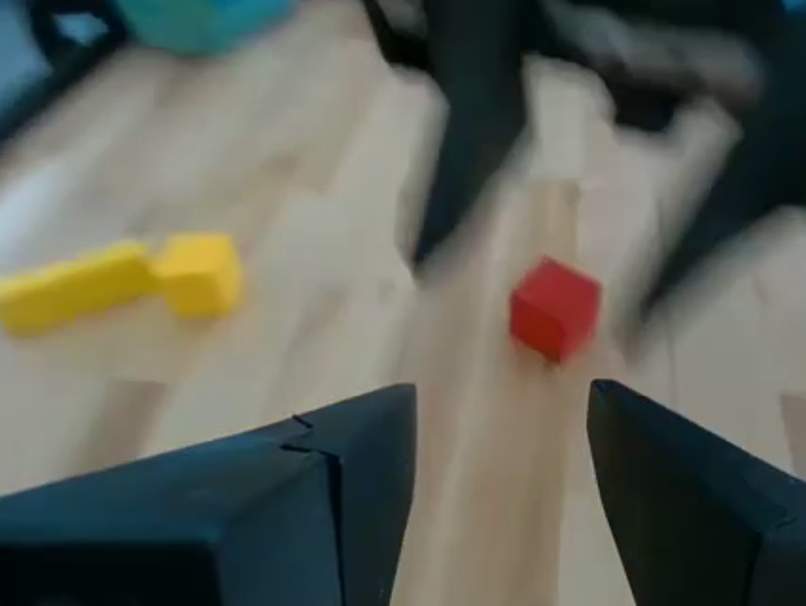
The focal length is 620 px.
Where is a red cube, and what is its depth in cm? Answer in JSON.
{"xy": [555, 298], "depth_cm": 26.8}
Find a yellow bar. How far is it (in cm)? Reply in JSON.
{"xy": [42, 298], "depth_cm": 30.2}
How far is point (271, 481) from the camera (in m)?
0.054
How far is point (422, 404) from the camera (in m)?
0.269
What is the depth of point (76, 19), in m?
0.543
